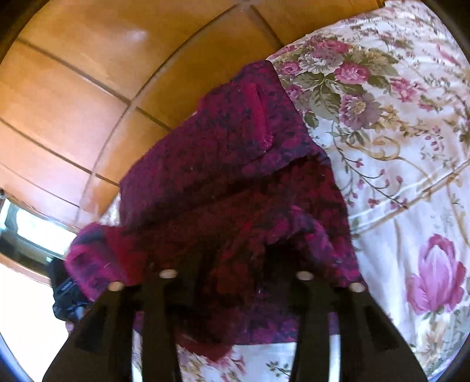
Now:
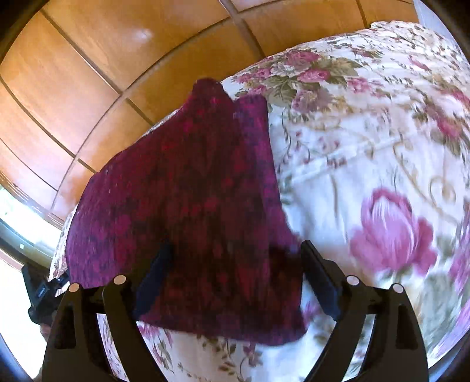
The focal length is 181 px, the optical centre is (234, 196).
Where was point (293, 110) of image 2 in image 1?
[343, 124]
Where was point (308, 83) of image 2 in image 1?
[350, 86]
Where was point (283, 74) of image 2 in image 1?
[316, 71]
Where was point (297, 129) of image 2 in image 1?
[355, 155]
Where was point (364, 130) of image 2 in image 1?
[422, 161]
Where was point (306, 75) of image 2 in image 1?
[344, 73]
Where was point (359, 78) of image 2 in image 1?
[401, 80]
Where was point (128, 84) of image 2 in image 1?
[135, 92]
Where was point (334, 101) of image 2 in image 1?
[385, 115]
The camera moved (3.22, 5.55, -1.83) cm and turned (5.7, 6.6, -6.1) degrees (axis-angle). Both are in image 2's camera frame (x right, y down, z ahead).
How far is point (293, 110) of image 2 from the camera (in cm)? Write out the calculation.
Match in image 1: (343, 124)
Lens distortion: too large to triangulate
Depth ≈ 18.7 cm
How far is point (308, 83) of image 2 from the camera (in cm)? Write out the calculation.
Match in image 1: (350, 86)
Lens distortion: too large to triangulate
Depth ≈ 20.2 cm
